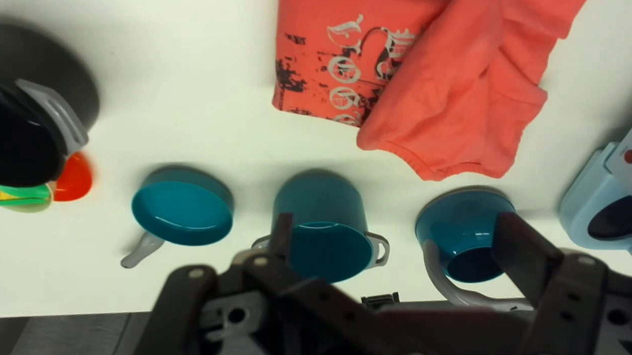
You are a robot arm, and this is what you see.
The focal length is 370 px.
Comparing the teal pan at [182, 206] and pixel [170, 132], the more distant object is the teal pan at [182, 206].
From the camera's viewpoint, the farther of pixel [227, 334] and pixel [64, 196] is pixel [64, 196].
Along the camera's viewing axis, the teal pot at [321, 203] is 384 mm out.
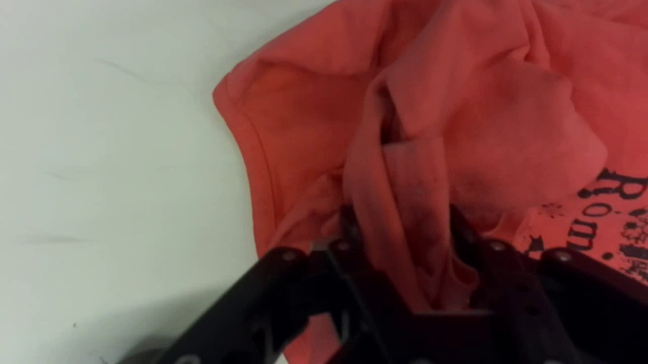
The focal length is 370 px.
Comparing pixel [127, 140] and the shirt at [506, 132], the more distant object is pixel [127, 140].
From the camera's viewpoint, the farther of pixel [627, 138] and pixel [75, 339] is pixel [75, 339].
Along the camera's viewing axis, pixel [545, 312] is 87 mm out.
